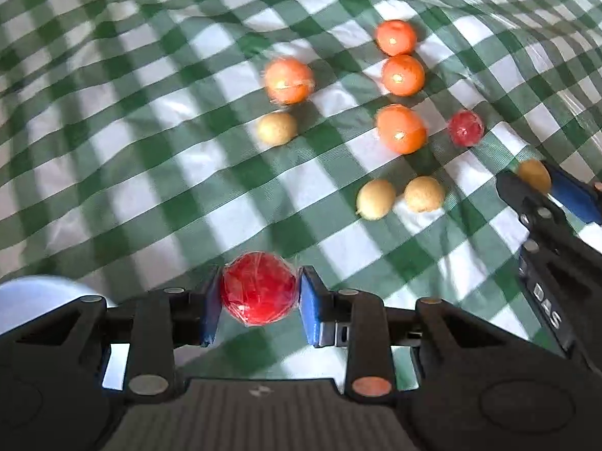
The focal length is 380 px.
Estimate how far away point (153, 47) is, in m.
0.353
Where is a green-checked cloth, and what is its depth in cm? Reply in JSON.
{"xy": [75, 18], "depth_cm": 37.5}
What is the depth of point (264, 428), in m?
0.050
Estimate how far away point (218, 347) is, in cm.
22.2
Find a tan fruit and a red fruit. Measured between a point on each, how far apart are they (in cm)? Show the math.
Tan fruit: at (425, 195), depth ≈ 24.9 cm
Red fruit: at (260, 292), depth ≈ 13.3 cm
Offset in the image plane ≈ 11.8 cm
Depth offset = 24.9 − 13.3 = 11.6 cm
Total distance = √(offset in the image plane² + depth offset²) = √(11.8² + 11.6²) = 16.5 cm
